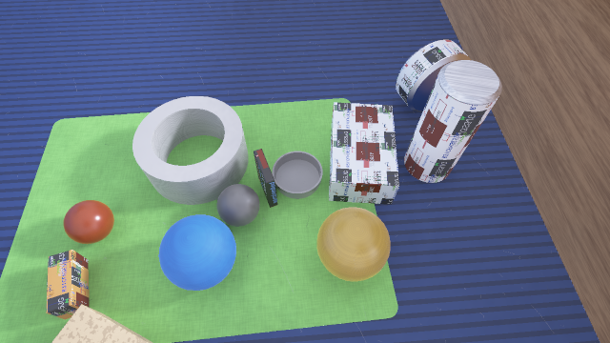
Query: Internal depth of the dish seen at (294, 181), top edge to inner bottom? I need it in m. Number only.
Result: 0.013
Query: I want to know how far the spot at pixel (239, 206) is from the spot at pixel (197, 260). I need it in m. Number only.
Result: 0.069
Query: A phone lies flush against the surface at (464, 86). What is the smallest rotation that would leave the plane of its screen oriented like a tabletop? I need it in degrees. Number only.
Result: 0
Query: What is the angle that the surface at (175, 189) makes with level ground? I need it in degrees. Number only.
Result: 90
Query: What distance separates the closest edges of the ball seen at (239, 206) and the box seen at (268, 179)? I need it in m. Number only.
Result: 0.009
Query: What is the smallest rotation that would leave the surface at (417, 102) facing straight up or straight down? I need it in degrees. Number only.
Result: 89
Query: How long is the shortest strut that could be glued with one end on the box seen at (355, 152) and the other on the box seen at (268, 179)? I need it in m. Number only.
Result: 0.055
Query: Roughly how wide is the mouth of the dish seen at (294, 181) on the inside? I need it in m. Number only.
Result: 0.051
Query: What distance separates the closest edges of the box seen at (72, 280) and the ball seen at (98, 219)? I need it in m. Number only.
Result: 0.010
